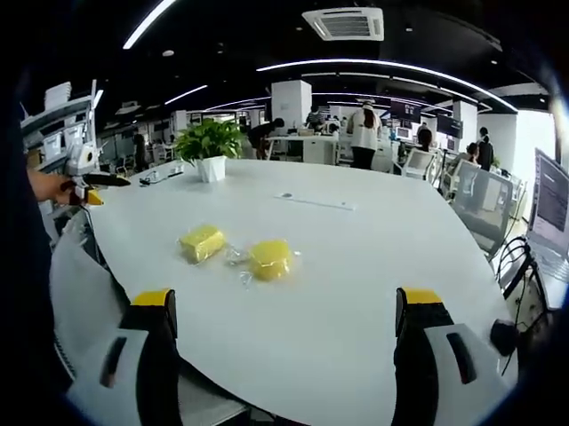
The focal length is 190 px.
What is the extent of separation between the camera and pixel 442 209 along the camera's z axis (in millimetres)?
549

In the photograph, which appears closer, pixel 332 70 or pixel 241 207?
pixel 241 207

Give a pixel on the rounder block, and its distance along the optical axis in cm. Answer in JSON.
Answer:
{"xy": [270, 258], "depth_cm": 32.6}

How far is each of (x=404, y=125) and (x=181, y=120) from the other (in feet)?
20.69

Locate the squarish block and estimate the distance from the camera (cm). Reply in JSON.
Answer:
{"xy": [202, 241], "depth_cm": 36.7}

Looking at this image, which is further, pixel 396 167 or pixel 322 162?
pixel 322 162

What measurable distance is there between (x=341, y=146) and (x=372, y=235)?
3003 mm

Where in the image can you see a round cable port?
[284, 195]

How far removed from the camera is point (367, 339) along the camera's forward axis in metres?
0.20

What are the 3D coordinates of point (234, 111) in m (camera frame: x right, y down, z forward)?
(-1.718, -3.248, 5.437)

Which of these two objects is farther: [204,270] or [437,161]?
[437,161]

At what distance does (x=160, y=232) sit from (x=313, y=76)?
5.79 metres

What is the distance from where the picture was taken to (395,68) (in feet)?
9.72

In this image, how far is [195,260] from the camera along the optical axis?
0.37 meters

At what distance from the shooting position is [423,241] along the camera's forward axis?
38.8 centimetres

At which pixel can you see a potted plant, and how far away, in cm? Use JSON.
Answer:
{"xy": [209, 145], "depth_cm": 78.2}

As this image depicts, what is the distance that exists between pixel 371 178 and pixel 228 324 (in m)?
0.89

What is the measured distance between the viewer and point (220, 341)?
20.5cm

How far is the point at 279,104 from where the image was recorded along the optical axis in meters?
5.21

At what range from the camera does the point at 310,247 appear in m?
0.41

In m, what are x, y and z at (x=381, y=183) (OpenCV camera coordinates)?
(0.463, -0.126, 0.819)
